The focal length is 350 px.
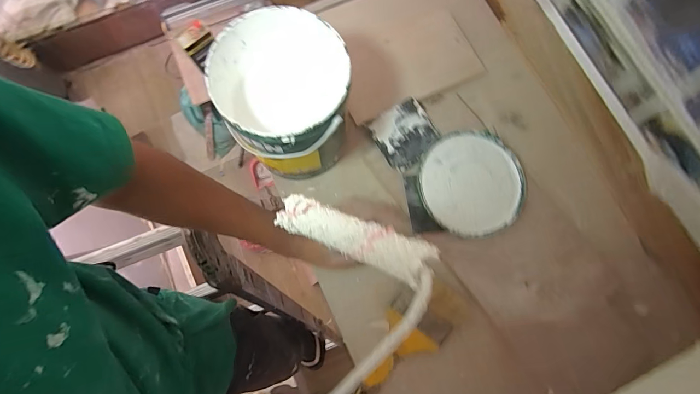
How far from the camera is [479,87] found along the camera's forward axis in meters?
0.617

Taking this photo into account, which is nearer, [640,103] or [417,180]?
[640,103]

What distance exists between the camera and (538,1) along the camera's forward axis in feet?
1.868

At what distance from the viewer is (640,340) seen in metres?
0.508

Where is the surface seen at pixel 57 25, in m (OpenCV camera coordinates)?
(-1.748, -1.025, 2.076)

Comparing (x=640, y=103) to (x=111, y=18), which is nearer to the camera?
(x=640, y=103)

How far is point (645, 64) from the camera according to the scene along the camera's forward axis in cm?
19.8

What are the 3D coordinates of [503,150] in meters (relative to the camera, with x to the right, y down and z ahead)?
(0.249, -0.075, 0.563)

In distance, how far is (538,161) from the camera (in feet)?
1.975

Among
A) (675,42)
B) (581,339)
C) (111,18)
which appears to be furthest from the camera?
(111,18)

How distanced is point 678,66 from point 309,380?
209.7 centimetres

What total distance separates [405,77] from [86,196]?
49.8 centimetres

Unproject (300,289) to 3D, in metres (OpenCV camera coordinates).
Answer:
(-0.343, 0.642, 2.403)

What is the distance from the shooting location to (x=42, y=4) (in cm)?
198.8

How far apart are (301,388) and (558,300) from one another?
1.732 metres

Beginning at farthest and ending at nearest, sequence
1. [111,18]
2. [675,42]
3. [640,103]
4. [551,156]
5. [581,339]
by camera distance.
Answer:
[111,18]
[551,156]
[581,339]
[640,103]
[675,42]

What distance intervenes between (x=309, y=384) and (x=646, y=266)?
1786 millimetres

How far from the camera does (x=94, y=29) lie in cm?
222.0

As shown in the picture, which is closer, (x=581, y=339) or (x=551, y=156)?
(x=581, y=339)

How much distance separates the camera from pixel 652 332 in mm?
510

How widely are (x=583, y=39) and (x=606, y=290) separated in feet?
1.489

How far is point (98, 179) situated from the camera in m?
0.283

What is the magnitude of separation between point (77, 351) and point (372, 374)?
37.1 centimetres
